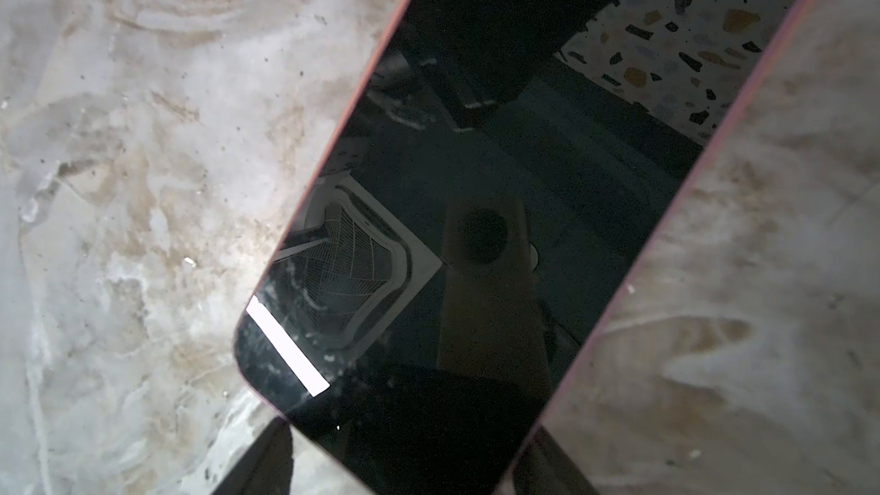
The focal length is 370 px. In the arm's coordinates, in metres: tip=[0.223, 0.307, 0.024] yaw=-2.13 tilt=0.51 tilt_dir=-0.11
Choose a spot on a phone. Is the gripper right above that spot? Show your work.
Phone: at (589, 24)
Spot straight below the gripper: (407, 414)
Error right in the image: about 0.045 m
Error up in the image: about 0.092 m
Image right, in the arm's axes = (cos(yaw), sin(yaw)) = (cos(-2.13), sin(-2.13)) = (-0.531, -0.848)
Image up, in the arm's axes = (-sin(yaw), cos(yaw)) = (0.848, -0.531)
Move = error right * image right + error up * image up = 0.045 * (-0.531, -0.848) + 0.092 * (0.848, -0.531) = (0.054, -0.087) m
Goal = tip + move = (0.223, 0.307) + (0.054, -0.087) = (0.277, 0.220) m
Length of the move = sqrt(0.054^2 + (-0.087)^2) = 0.102 m
Lined up (within 0.02 m)? 0.102 >= 0.02, so no
